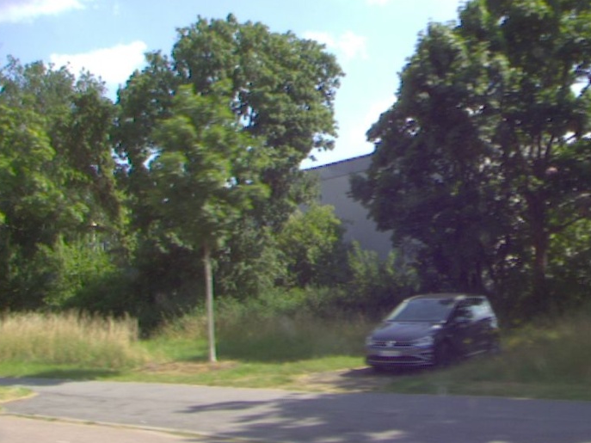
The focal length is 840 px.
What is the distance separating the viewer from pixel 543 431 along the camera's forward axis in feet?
32.2

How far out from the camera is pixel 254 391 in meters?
15.6

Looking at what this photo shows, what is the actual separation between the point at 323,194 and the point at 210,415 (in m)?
37.1

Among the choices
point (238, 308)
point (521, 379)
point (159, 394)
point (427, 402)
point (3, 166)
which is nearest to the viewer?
point (427, 402)

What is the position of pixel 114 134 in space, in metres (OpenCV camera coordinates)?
(-7.42, -3.42, 37.55)

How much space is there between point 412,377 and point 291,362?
568 centimetres

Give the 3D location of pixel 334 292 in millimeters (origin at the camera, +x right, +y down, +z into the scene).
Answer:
(1696, 2959, 36193)

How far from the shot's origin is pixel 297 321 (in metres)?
29.0

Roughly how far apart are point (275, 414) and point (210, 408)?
1.41m

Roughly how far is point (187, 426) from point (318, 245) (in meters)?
31.1

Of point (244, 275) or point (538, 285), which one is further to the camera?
point (244, 275)

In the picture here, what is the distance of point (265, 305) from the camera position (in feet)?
113

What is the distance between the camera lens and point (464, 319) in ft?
58.4

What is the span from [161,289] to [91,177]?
10186mm

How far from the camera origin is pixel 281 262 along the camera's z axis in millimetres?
37079

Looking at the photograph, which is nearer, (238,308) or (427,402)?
(427,402)

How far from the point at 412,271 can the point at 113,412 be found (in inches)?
904

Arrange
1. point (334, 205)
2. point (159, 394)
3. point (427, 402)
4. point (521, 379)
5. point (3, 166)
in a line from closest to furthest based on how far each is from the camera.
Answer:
point (427, 402), point (521, 379), point (159, 394), point (3, 166), point (334, 205)

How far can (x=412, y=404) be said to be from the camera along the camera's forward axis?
41.9 feet

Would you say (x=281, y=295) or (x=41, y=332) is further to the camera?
(x=281, y=295)

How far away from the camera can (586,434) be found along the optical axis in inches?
368

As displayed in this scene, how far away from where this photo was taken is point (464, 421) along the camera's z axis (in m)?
11.0

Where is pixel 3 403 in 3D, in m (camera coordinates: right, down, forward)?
(-5.15, 3.15, 15.70)
